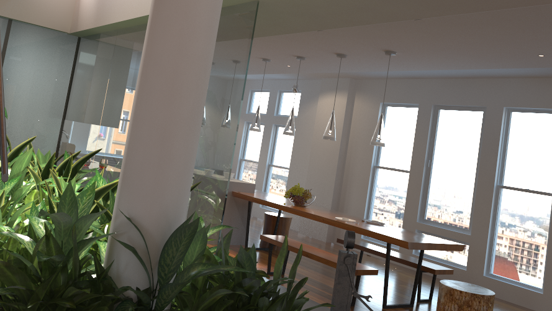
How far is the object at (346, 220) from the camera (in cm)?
586.1
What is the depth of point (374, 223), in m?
6.061
